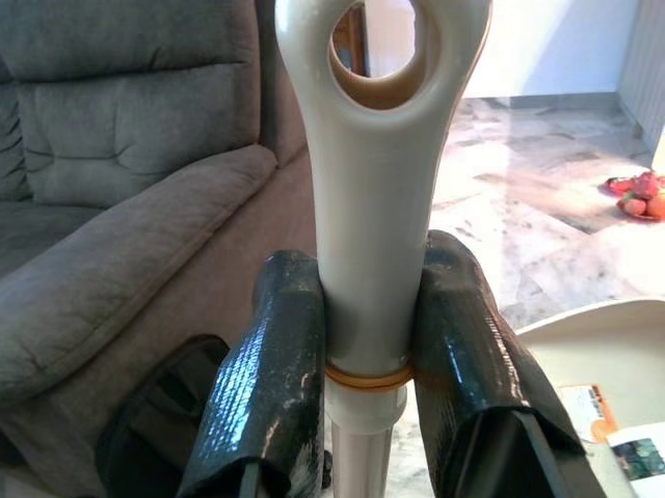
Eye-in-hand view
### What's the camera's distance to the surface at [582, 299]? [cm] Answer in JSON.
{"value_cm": 115.2}

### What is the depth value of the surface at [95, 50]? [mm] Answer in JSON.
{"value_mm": 888}

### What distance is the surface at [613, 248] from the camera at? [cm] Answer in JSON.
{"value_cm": 132.2}

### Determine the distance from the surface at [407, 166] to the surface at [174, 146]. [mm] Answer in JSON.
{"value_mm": 917}

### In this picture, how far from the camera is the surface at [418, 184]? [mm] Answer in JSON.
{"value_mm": 67}

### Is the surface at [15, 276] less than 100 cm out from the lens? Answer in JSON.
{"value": true}

